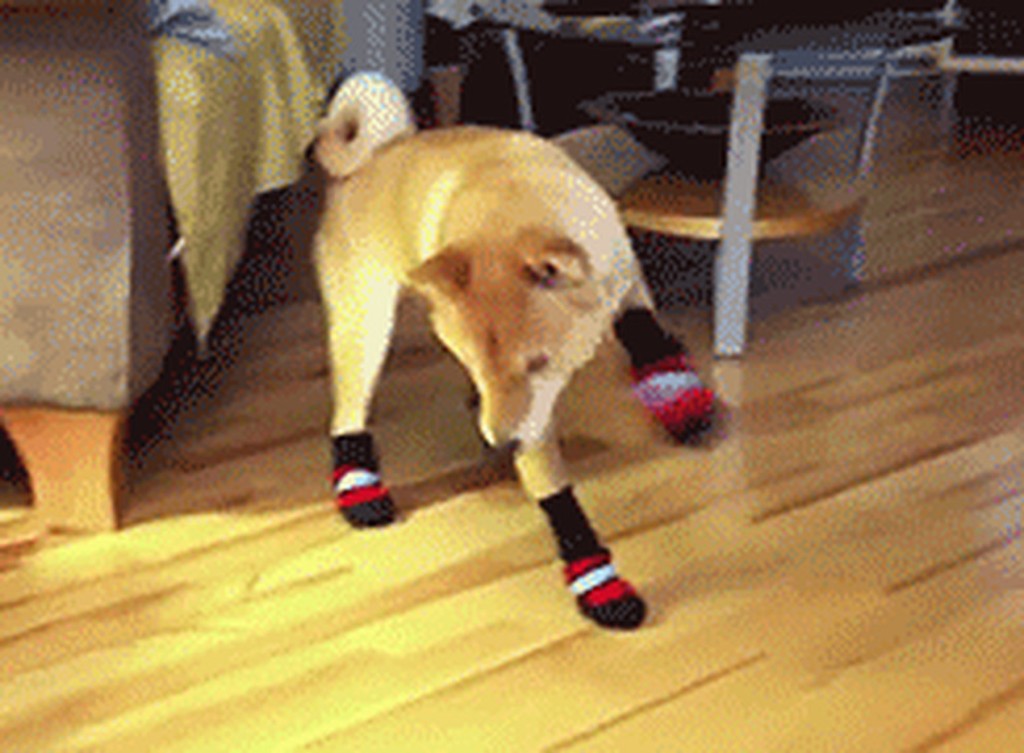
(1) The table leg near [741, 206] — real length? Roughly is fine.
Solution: 35 cm.
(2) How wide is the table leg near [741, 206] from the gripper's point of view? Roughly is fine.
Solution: 3 cm.
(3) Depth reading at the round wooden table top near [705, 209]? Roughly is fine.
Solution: 201 cm.
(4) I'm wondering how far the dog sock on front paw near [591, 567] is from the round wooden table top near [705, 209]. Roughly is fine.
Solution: 65 cm.
